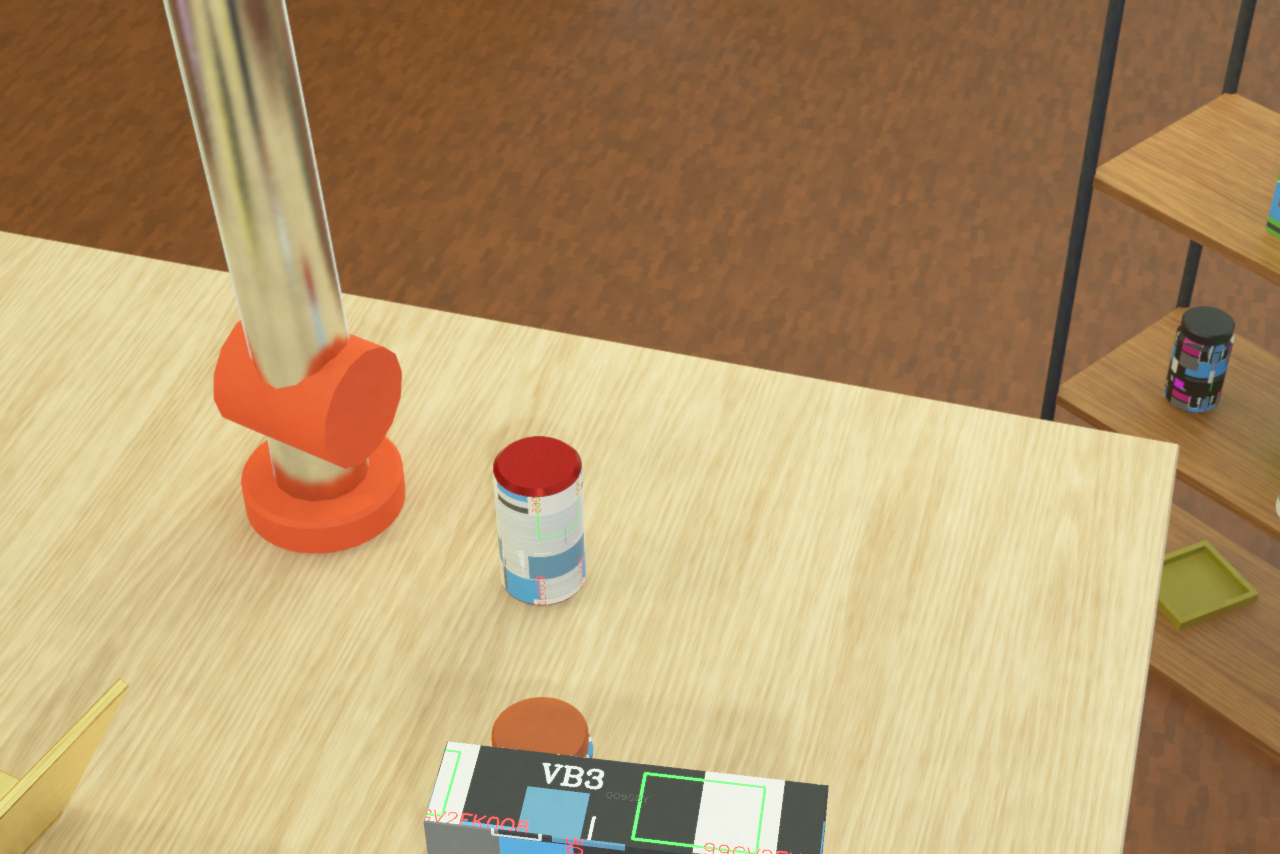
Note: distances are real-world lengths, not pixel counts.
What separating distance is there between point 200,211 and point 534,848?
2.256 meters

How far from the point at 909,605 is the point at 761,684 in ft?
0.463

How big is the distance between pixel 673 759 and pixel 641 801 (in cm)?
37.6

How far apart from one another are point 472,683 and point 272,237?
0.356m

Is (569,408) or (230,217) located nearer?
(230,217)

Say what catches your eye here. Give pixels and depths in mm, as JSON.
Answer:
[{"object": "can", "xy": [540, 519], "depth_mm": 1443}]

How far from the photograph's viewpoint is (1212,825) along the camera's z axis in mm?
2186

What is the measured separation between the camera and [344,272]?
9.770ft

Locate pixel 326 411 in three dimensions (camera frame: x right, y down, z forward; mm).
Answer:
(-232, -11, 1454)

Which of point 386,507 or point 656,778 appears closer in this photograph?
point 656,778

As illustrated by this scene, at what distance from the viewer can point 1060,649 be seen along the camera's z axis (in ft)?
4.820

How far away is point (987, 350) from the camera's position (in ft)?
9.261

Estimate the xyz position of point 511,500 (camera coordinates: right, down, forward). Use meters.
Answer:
(-0.094, 0.054, 1.438)

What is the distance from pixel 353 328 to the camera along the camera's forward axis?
1.770 metres

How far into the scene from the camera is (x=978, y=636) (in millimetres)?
1480

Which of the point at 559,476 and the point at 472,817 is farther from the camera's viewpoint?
the point at 559,476

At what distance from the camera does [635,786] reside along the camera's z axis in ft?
3.371

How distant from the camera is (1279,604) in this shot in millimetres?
2422
